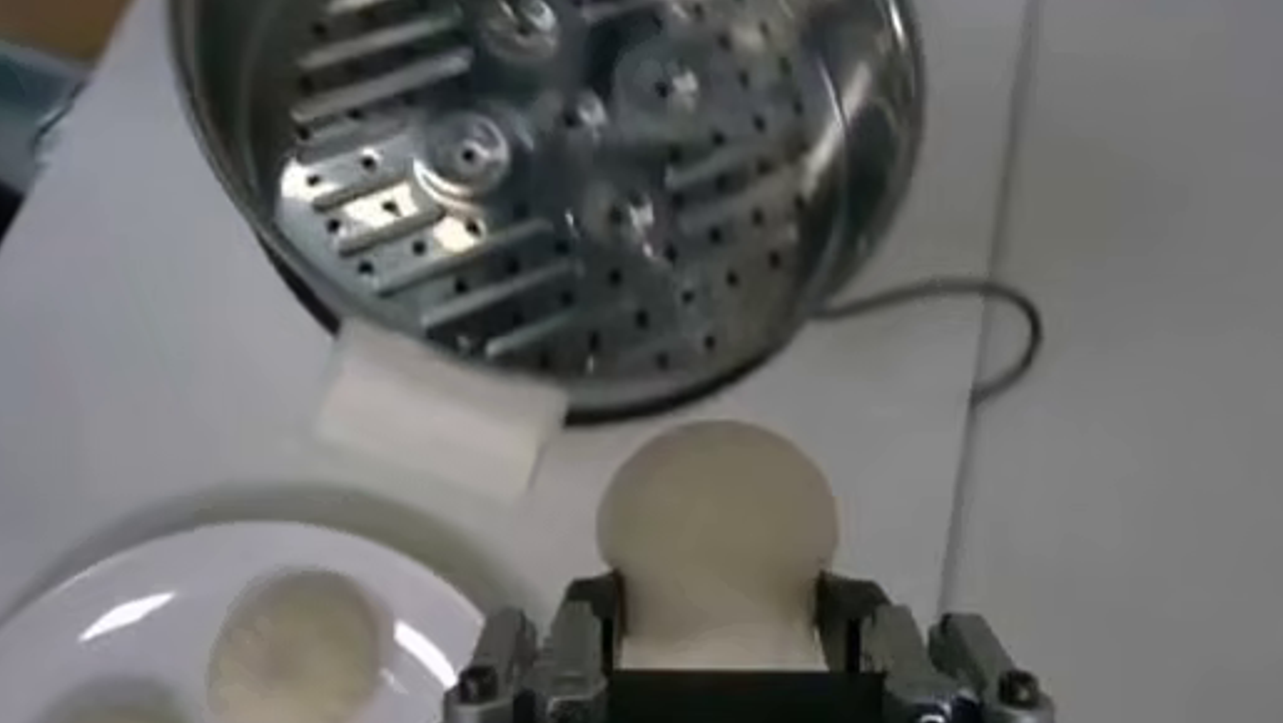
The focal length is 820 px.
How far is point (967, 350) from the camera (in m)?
0.579
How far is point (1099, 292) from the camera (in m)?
0.614
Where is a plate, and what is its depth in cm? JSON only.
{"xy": [125, 599], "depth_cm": 41.9}
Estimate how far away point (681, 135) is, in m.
0.402
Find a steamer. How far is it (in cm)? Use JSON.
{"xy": [546, 153], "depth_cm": 38.6}
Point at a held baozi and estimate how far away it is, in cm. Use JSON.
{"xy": [716, 537], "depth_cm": 23.0}
